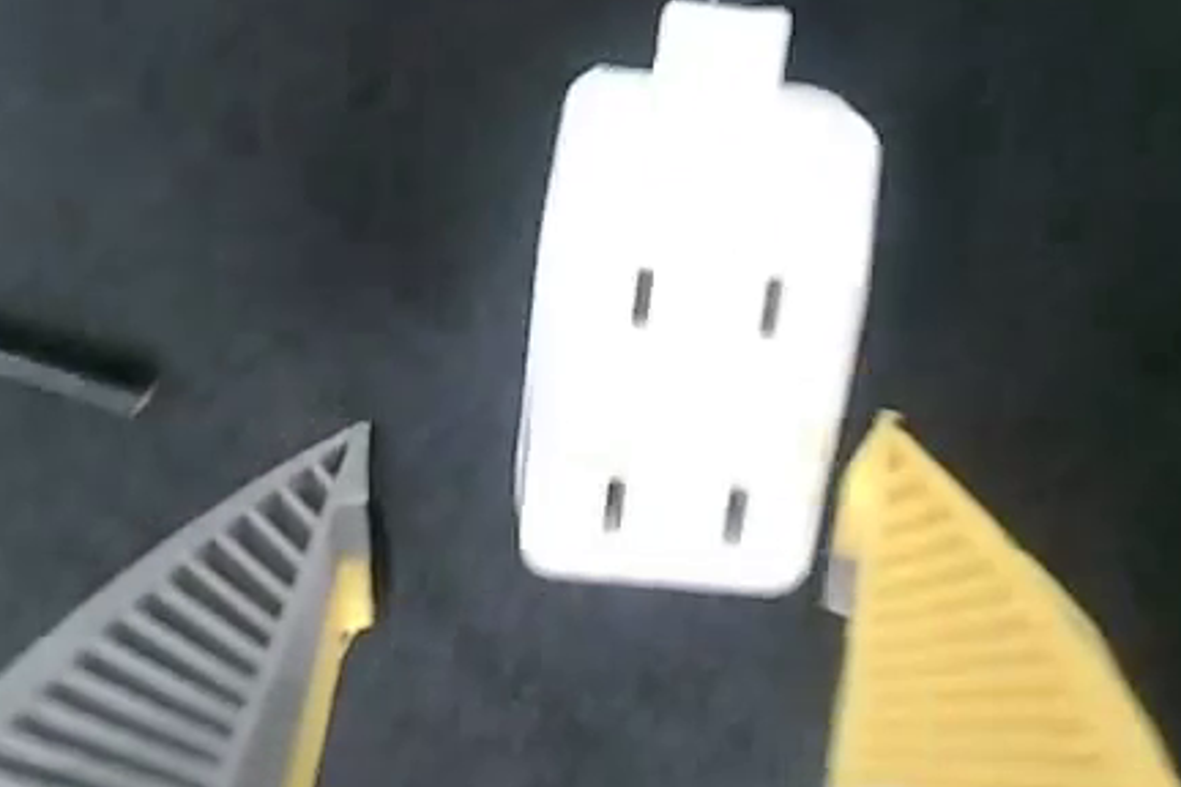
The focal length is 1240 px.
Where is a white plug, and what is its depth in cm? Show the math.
Pixel: (706, 239)
Edges: (670, 587), (730, 8)
Apparent size = √((730 - 670)² + (587 - 8)²) = 582 px
Actual size ≈ 5.6 cm
Depth = focal length · actual size / apparent size = 1240 · 5.6 / 582 = 11.9 cm
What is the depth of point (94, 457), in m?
0.150
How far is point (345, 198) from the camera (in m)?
0.138
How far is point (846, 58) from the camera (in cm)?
12.8
